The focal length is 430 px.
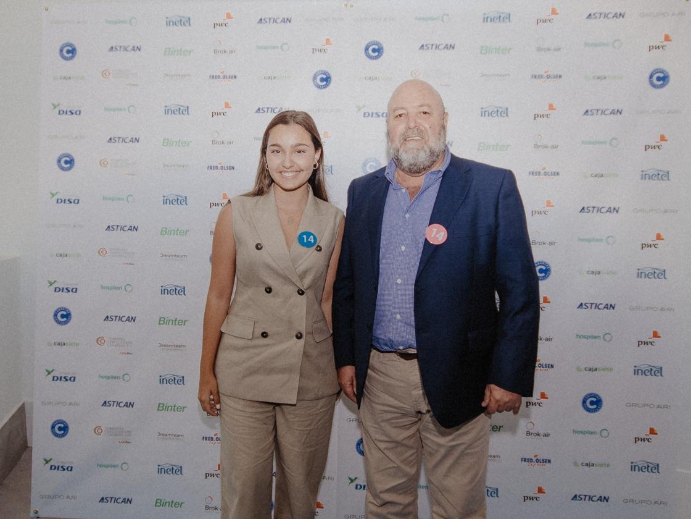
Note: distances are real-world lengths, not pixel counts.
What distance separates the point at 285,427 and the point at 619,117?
7.59 feet

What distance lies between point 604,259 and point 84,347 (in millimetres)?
3000

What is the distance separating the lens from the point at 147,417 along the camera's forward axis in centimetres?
254

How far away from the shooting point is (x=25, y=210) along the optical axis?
286cm

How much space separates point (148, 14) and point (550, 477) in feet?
11.4

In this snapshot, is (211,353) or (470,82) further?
(470,82)

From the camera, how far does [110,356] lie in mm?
2534

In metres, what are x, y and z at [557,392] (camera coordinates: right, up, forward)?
(1.20, -0.75, 2.43)

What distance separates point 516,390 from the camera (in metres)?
1.55

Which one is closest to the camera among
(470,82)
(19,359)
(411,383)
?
(411,383)

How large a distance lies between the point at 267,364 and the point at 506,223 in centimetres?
105

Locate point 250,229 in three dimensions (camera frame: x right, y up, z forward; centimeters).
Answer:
(-38, 12, 171)

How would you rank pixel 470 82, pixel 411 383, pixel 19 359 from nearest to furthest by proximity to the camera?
pixel 411 383, pixel 470 82, pixel 19 359

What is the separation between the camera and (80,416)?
255 centimetres

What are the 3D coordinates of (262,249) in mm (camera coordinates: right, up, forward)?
(-324, 37, 1692)

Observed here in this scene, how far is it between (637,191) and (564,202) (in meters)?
0.38

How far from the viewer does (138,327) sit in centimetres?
252

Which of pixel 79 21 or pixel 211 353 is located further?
pixel 79 21

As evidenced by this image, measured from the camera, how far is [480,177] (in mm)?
1628

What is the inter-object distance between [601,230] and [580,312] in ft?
1.52

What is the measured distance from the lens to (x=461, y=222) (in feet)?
5.20

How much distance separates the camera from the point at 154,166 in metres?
2.49
